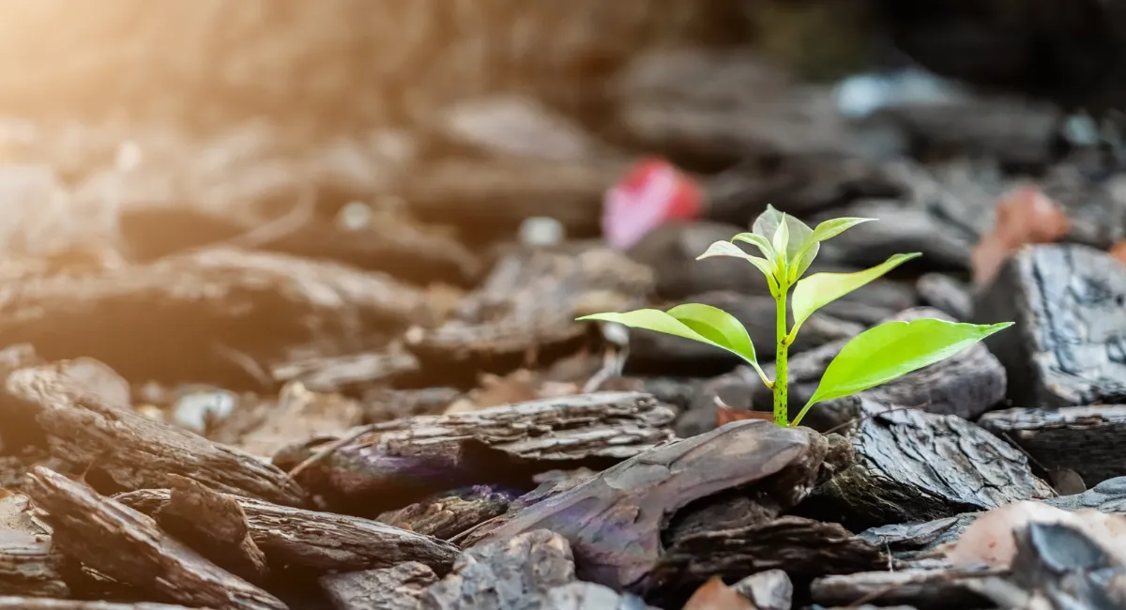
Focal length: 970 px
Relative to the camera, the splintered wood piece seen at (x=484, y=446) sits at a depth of 174 mm.
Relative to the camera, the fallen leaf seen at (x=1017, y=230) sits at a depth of 274 mm.
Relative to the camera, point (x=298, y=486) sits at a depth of 176 mm.
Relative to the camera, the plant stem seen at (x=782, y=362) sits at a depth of 160 mm.
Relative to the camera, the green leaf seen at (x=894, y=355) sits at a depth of 156 mm.
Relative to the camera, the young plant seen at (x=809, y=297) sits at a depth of 163 mm.
